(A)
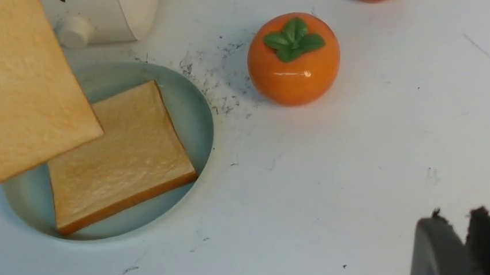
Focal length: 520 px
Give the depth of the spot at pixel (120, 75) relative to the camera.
0.514 m

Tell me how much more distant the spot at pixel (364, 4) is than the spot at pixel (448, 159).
0.120 m

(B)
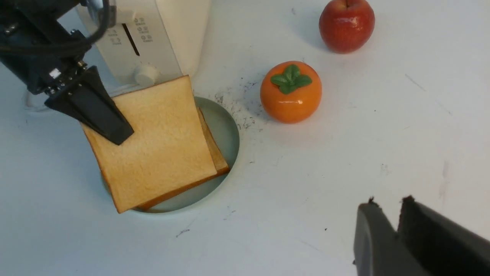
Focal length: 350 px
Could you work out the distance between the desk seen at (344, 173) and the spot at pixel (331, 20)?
0.227 m

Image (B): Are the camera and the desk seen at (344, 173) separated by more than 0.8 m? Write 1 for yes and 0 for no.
0

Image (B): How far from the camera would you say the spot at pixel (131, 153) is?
0.370 m

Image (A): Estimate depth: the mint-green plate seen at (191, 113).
0.484 m

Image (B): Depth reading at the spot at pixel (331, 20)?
0.503 m

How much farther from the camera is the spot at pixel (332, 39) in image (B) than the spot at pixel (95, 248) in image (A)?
0.092 m

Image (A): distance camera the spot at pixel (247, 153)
0.456 m

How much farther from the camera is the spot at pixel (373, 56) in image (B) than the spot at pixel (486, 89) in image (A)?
0.070 m

